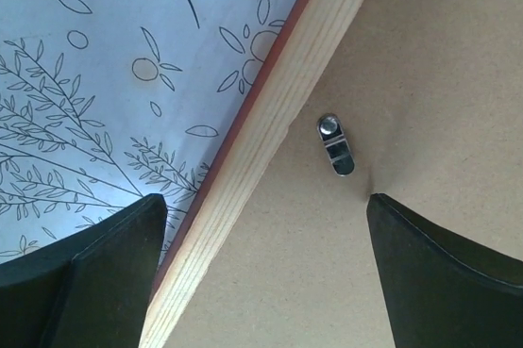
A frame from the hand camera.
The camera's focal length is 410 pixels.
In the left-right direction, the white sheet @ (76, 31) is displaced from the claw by sixty-one millimetres left.
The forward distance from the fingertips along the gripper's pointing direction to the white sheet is twenty-nine millimetres.
